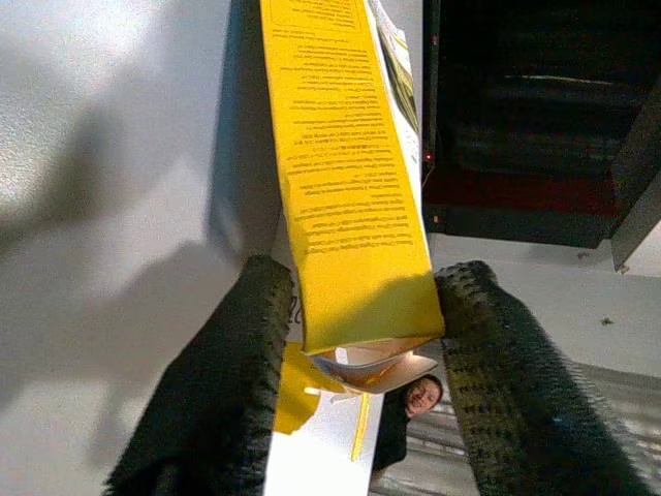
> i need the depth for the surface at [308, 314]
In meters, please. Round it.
0.10 m
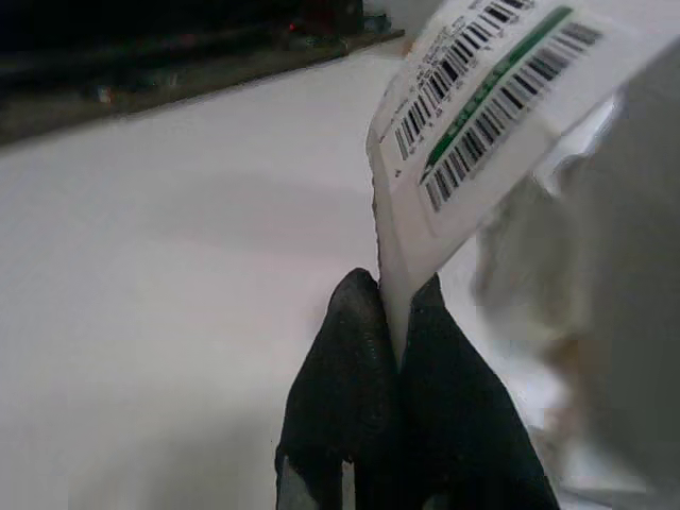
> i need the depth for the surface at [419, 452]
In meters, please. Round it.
0.06 m
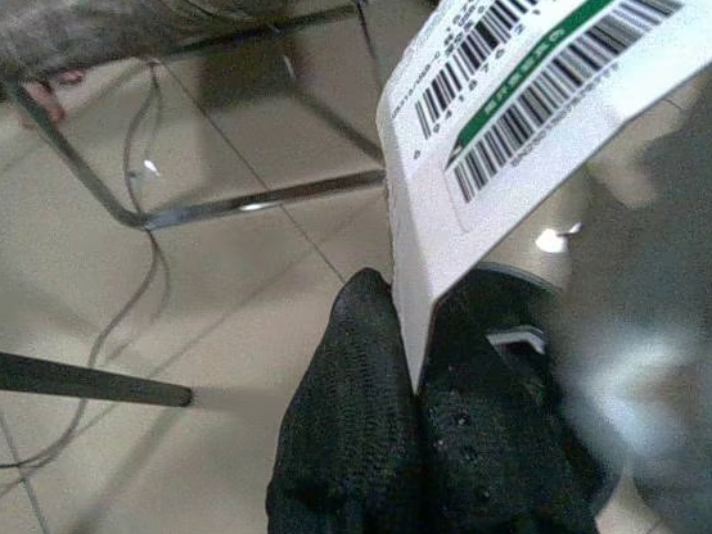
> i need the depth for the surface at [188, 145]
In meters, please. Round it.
0.89 m
